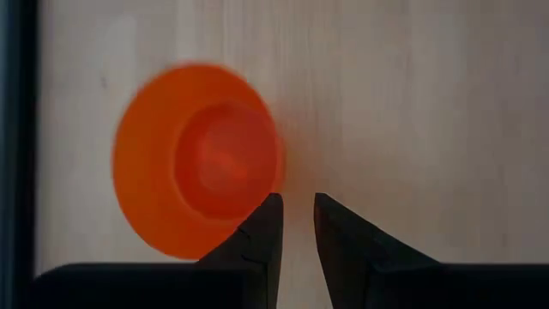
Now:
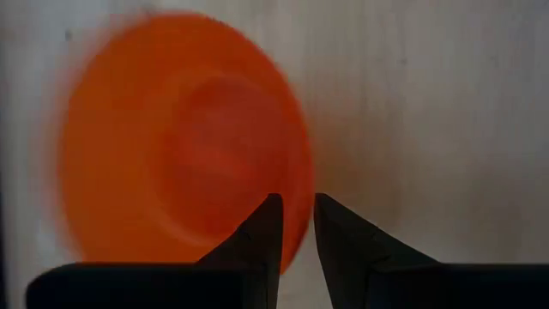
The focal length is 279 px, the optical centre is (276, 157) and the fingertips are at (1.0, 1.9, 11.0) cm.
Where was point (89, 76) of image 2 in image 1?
[130, 112]
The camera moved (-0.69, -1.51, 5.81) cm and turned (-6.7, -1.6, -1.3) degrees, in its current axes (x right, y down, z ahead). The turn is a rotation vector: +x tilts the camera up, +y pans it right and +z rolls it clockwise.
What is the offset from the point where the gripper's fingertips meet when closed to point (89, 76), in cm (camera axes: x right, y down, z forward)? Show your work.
Same point in image 1: (130, 112)
Lens distortion: small
With the camera's turn undone = (130, 112) rotated by (6.7, 1.6, 1.3) degrees = (137, 75)
Parallax in x = 137 - 89 = 48 px
Pixels from centre = 137 - 276 = -139 px
Depth = (focal length × move right - pixels from centre × move ahead) / parallax = (279 × (-0.69) - (-139) × 5.81) / 48 = (-192.51 - (-807.59)) / 48 = 615.08 / 48 = 12.8 cm
Right of the camera = (x - centre x) × depth / focal length = (89 - 276) × 12.8 / 279 = -8.6 cm
Down from the camera = (y - centre y) × depth / focal length = (76 - 157) × 12.8 / 279 = -3.7 cm
Offset = (right, down, depth) - fingertips = (-8.6, -3.7, 12.8) - (1.0, 1.9, 11.0) = (-9.6, -5.6, 1.8) cm
Would closing now pinch that exact spot? no
